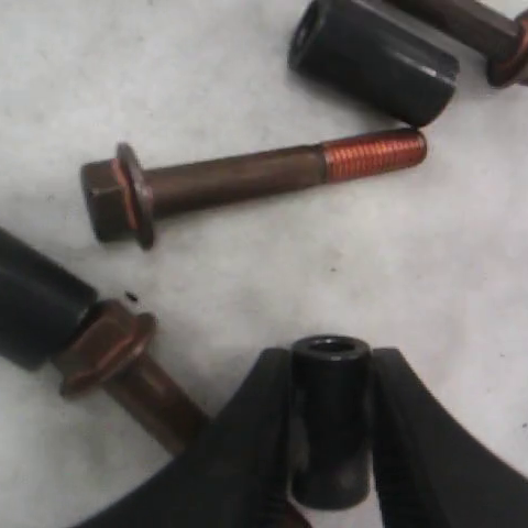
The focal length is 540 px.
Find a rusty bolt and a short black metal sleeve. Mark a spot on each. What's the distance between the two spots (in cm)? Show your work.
Rusty bolt: at (523, 48), depth ≈ 12.9 cm
Short black metal sleeve: at (352, 44), depth ≈ 11.0 cm
Offset across the image ≈ 4.2 cm
Depth offset = 12.9 − 11.0 = 1.9 cm
Straight-line distance = √(offset across the image² + depth offset²) = √(4.2² + 1.9²) = 4.6 cm
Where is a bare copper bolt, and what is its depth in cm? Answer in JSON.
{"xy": [127, 197], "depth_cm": 9.5}
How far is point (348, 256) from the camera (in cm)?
13.0
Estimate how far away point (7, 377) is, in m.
0.103
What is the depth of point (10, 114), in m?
0.100
